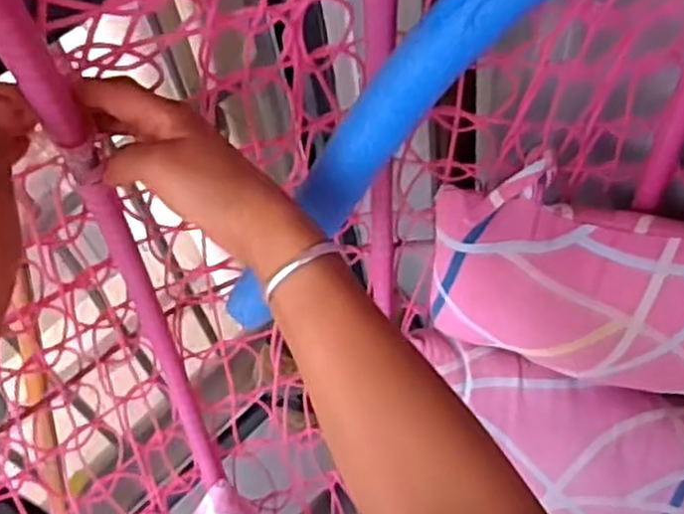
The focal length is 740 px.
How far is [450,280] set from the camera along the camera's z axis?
652mm

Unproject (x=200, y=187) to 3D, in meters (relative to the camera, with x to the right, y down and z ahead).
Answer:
(-0.074, -0.036, 0.399)

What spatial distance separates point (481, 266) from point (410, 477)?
30.6 centimetres

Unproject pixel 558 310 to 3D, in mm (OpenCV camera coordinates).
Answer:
(186, 46, 626)

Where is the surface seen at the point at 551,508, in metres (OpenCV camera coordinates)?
(0.203, 0.244, 0.691)

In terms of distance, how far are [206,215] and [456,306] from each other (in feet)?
1.06

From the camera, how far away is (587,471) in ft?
2.27

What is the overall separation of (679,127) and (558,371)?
27.1 cm

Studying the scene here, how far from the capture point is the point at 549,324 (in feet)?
2.10

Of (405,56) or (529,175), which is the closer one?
(405,56)

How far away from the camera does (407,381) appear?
14.66 inches

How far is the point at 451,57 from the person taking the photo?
0.41 m

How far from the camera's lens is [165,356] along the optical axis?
0.67m

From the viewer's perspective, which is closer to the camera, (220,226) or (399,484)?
(399,484)

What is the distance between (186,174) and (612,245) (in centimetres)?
35.4

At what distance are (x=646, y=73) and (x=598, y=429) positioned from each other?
0.35m

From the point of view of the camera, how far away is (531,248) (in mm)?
602

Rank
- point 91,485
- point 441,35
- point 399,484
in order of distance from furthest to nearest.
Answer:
point 91,485 → point 441,35 → point 399,484

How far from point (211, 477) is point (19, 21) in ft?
1.79

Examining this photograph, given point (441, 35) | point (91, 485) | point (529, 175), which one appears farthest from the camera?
point (91, 485)

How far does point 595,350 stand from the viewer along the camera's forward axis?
641mm

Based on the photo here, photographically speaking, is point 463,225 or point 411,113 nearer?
point 411,113

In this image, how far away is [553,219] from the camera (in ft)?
1.99
